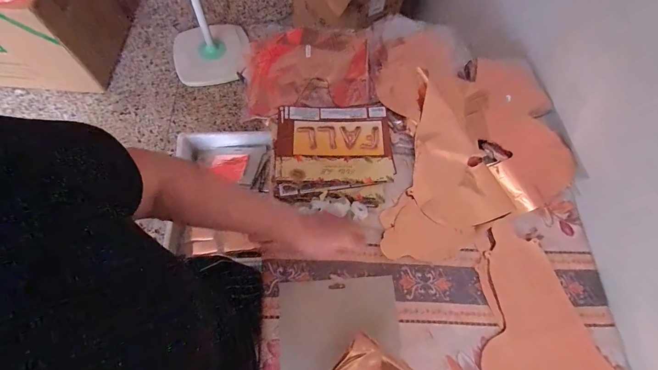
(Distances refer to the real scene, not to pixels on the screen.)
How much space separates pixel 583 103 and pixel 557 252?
1.087ft

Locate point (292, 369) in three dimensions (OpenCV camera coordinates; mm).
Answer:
(-56, 285, 482)

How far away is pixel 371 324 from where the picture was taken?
0.508 m

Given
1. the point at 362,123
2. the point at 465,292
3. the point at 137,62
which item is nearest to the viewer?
the point at 465,292

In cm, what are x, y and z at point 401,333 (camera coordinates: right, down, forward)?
(11.6, 24.0, 50.2)

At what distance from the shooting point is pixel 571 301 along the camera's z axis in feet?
1.748

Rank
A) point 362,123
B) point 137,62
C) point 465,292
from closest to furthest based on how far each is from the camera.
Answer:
1. point 465,292
2. point 362,123
3. point 137,62

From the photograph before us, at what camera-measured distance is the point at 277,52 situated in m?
0.683

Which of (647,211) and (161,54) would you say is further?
(161,54)

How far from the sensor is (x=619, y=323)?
633mm

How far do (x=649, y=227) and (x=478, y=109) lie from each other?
407 millimetres

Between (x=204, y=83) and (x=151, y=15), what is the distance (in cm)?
40.1

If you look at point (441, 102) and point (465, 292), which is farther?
point (441, 102)

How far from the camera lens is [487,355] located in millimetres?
496

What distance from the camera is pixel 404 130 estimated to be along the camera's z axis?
62.3cm

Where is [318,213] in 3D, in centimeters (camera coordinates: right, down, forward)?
(-1.9, 5.2, 56.3)

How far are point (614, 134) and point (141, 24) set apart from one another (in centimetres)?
173.7

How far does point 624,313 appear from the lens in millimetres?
633

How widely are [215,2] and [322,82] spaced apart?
1.253 meters

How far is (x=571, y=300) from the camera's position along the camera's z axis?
21.05 inches

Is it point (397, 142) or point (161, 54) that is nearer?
point (397, 142)

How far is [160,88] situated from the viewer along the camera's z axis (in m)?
1.387

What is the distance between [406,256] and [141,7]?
1.610 metres
